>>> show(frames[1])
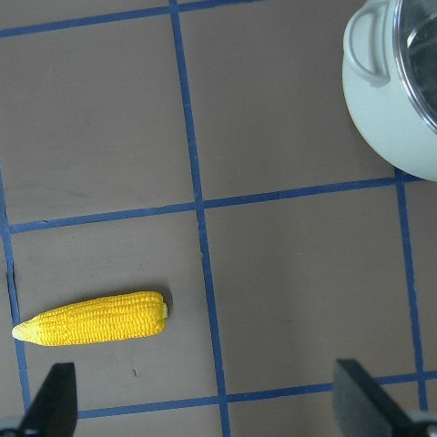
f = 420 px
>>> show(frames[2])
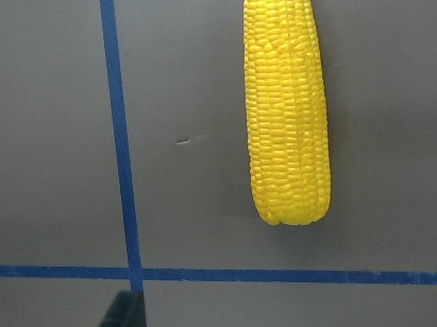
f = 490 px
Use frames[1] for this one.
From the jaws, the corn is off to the left as seen in the photo.
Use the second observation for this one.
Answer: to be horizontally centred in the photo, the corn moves left.
